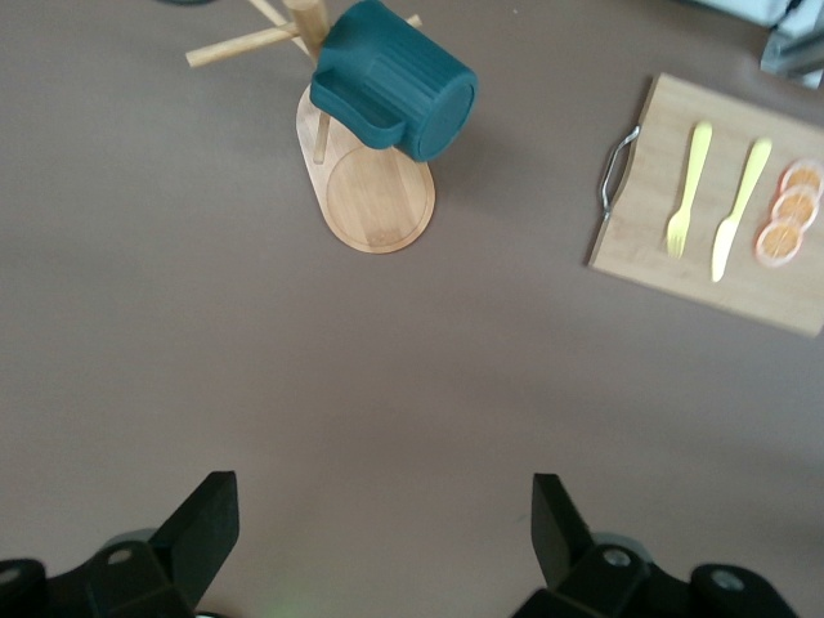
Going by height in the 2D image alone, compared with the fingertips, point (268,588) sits lower.
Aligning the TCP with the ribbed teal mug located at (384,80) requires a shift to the left.
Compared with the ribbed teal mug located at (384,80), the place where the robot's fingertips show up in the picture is lower.
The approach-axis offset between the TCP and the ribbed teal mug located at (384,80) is 19.1 centimetres.
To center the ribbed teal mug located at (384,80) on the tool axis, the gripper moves 1.2 centimetres to the left and 20.5 centimetres up.
